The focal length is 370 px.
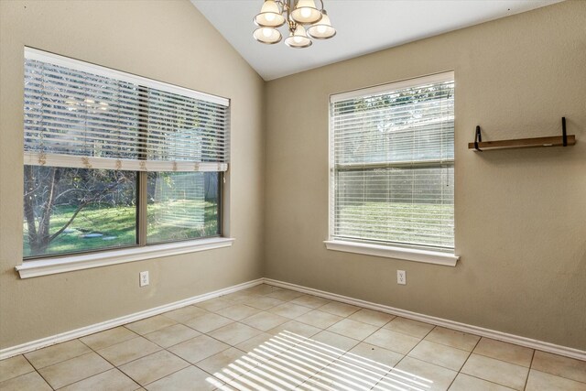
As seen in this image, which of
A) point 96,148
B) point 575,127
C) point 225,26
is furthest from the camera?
point 225,26

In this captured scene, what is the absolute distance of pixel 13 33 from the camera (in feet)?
7.78

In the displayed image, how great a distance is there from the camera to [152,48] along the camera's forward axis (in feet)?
10.2

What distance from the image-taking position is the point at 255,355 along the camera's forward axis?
243cm

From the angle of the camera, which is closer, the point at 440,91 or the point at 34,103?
the point at 34,103

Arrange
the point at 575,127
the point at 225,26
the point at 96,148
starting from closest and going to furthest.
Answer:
the point at 575,127 → the point at 96,148 → the point at 225,26

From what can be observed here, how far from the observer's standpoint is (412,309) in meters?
3.09

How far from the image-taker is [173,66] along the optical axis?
10.7 ft

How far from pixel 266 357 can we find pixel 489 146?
83.8 inches

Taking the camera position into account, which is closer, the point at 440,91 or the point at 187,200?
the point at 440,91

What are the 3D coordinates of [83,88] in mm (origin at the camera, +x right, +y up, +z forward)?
(-1561, 799, 2732)

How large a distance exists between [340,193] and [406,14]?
5.40 feet

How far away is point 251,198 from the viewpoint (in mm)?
4055

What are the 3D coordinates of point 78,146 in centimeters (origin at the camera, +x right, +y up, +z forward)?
(-159, 36, 271)

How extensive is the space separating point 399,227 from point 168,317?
2.14m

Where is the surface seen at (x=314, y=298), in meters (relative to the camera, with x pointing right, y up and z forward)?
(0.22, -1.03, 3.67)

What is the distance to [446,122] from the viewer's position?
9.63ft

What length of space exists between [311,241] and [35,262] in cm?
234

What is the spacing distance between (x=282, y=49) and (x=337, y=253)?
2.07 metres

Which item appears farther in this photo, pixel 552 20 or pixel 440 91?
pixel 440 91

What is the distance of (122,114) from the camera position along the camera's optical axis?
296 cm

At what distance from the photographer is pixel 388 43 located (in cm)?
315

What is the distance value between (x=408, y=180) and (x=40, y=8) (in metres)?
3.01
